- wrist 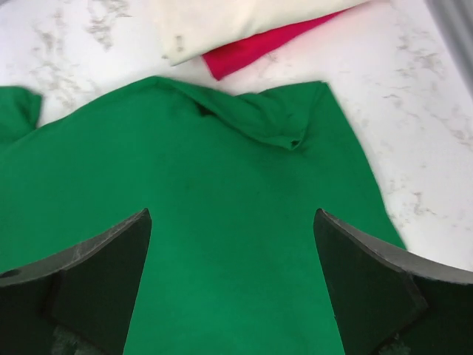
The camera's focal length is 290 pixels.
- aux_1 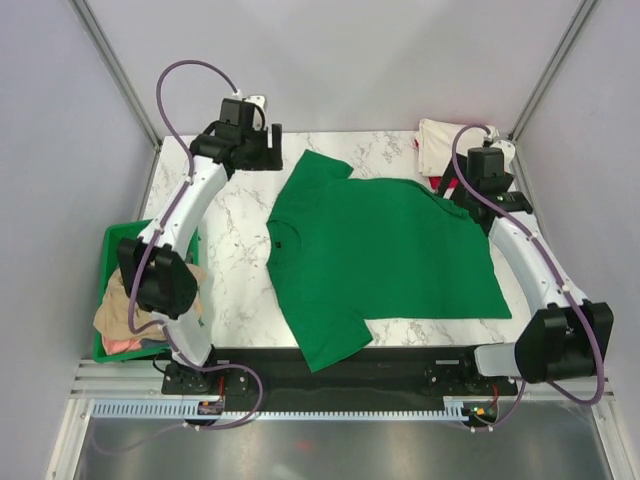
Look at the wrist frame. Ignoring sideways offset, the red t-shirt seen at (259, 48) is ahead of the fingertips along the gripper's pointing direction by 236mm.
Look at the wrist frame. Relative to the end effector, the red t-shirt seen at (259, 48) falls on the right.
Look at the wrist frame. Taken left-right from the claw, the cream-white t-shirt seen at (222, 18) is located 9mm to the left.
